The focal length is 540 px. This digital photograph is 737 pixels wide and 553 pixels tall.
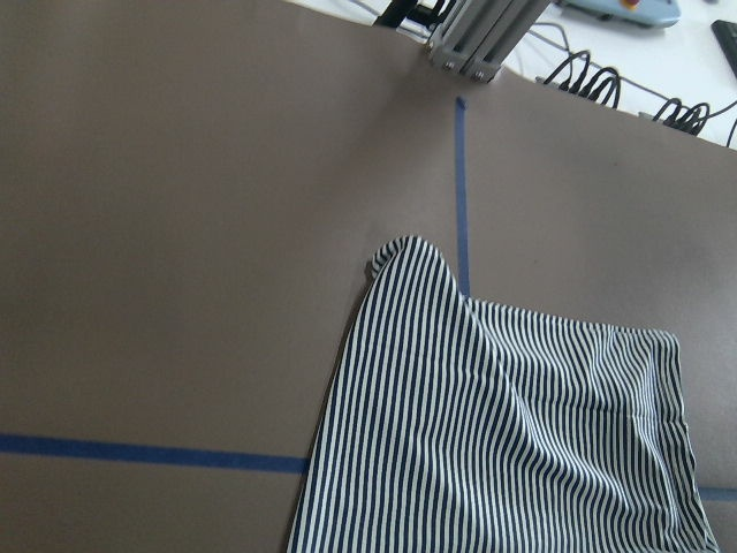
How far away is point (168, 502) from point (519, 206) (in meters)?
0.325

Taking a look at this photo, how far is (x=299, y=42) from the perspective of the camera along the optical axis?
0.392 metres

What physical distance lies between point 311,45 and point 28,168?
0.208m

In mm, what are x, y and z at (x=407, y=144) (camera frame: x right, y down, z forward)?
(29, -102, 406)

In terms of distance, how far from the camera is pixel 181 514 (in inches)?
11.50

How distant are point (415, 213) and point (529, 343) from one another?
0.129m

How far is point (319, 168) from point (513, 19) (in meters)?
0.240

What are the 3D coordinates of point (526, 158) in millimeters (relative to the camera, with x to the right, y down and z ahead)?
(132, -101, 447)

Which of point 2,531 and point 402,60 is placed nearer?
point 2,531

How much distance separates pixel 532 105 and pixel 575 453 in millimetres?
288

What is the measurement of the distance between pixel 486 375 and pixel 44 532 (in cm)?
27.6

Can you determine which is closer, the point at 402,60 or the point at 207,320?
the point at 207,320

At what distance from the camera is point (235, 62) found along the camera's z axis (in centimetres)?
36.9

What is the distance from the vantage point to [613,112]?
50.2 centimetres

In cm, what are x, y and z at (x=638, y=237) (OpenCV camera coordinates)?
(23.8, -3.7, 47.3)

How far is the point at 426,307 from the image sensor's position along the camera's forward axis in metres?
0.373

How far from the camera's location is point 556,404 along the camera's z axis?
0.398 m

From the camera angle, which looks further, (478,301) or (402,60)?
(402,60)

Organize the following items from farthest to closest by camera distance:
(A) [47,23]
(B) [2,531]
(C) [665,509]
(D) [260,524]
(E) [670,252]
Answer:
(E) [670,252]
(C) [665,509]
(A) [47,23]
(D) [260,524]
(B) [2,531]

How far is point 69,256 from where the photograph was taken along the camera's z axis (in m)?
0.302

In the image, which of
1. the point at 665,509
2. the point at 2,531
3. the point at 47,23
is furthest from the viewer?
the point at 665,509

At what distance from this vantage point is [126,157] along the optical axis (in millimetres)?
326

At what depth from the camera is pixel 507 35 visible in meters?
0.470
